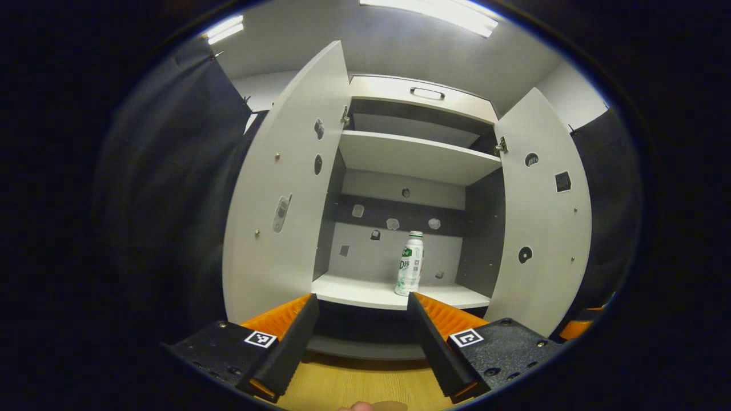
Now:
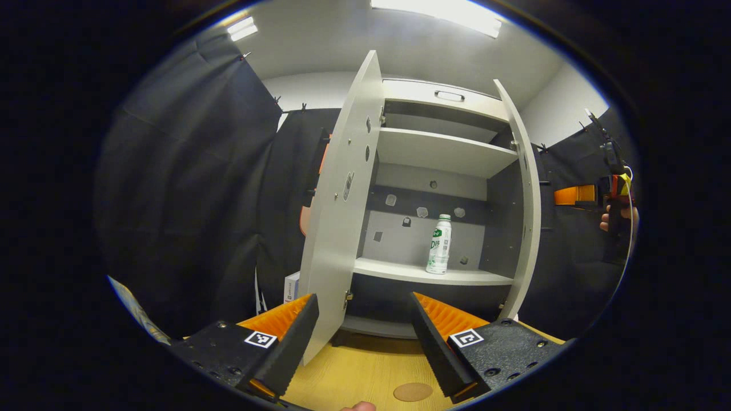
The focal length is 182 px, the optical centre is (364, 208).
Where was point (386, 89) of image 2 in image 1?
[355, 86]
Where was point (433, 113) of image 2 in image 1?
[409, 113]
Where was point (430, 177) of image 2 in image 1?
[403, 185]
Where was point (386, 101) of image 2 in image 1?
[353, 100]
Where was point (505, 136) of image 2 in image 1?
[488, 139]
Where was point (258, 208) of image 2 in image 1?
[222, 217]
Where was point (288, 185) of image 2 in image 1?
hidden
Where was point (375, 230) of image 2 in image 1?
[341, 243]
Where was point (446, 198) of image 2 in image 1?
[420, 208]
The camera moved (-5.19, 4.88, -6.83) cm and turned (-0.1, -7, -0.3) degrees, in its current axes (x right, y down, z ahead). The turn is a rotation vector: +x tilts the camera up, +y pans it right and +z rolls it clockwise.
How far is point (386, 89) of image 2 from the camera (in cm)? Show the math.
Same point in image 1: (355, 86)
Lens distortion: too large to triangulate
Depth by eye ≈ 51.9 cm
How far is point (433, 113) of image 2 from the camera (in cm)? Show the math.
Same point in image 1: (409, 113)
Lens distortion: too large to triangulate
Depth by eye ≈ 56.4 cm
